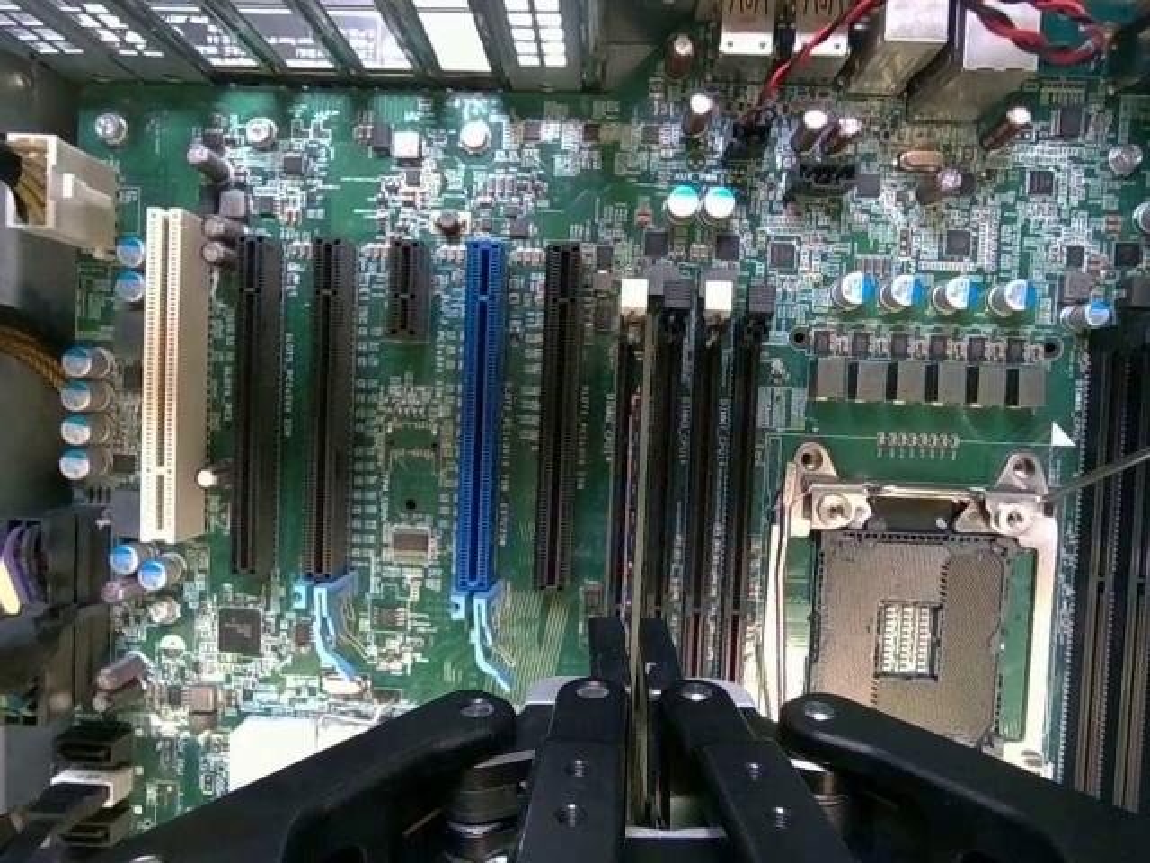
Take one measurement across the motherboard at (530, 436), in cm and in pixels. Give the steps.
Real span ≈ 26.9 cm
Endpoints: (72, 459), (1084, 410)
Span in pixels = √((1084 − 72)² + (459 − 410)²) = 1013 px
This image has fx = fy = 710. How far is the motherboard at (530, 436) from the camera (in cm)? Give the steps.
Depth = focal length × real span / span in pixels = 710 × 26.9 / 1013 = 18.9 cm
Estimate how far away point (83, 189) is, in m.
0.177
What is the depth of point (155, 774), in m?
0.197
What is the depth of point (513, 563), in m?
0.193
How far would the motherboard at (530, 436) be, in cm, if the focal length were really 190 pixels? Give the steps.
Depth = focal length × real span / span in pixels = 190 × 26.9 / 1013 = 5.0 cm
